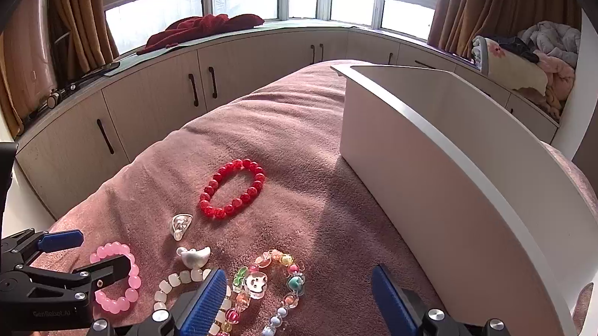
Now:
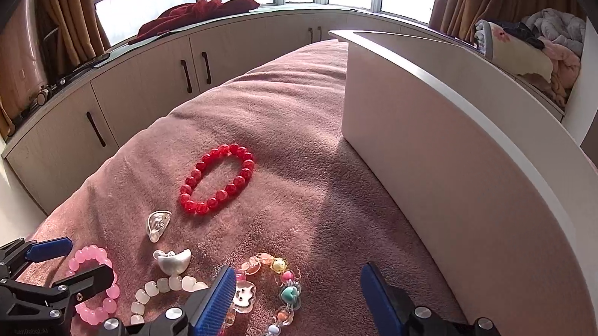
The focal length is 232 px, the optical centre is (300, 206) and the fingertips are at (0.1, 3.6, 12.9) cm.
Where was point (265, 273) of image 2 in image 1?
[275, 267]
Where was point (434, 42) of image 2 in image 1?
[425, 71]
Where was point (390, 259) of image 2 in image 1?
[378, 256]
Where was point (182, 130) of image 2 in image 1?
[198, 144]
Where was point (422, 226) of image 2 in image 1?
[405, 230]
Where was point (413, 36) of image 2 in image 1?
[404, 66]
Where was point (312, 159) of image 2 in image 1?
[314, 174]
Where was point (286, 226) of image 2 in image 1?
[292, 229]
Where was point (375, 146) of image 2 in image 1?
[368, 165]
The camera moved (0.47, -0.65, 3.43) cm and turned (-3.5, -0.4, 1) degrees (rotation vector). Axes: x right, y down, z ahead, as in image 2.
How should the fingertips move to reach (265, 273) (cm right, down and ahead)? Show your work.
Same point in image 1: (275, 267)
Lens distortion: small
With the camera's turn undone = (275, 267) rotated by (3.5, 0.4, -1) degrees = (278, 252)
Shift in y = 252 − 273 = -21 px
Pixels from centre = 252 − 206 = 46 px
Depth = (focal length × move down − pixels from centre × move ahead) / shift = (232 × (-0.65) − 46 × 3.43) / (-21) = (-150.8 − 157.78) / (-21) = -308.58 / (-21) = 14.7 cm
Right of the camera ≈ -2.3 cm
Down from the camera ≈ 4.4 cm
Offset = (right, down, depth) − fingertips = (-2.3, 4.4, 14.7) − (0.1, 3.6, 12.9) = (-2.4, 0.8, 1.8) cm
Is that point where the fingertips would close? no
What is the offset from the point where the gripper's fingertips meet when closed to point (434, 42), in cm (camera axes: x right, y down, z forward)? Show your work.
Same point in image 1: (425, 71)
Lens distortion: too large to triangulate
Depth by eye ≈ 15.3 cm
Right of the camera ≈ 13.0 cm
Down from the camera ≈ -15.9 cm
Offset = (right, down, depth) − fingertips = (13.0, -15.9, 15.3) − (0.1, 3.6, 12.9) = (12.9, -19.5, 2.4) cm
Is that point where the fingertips would close? no
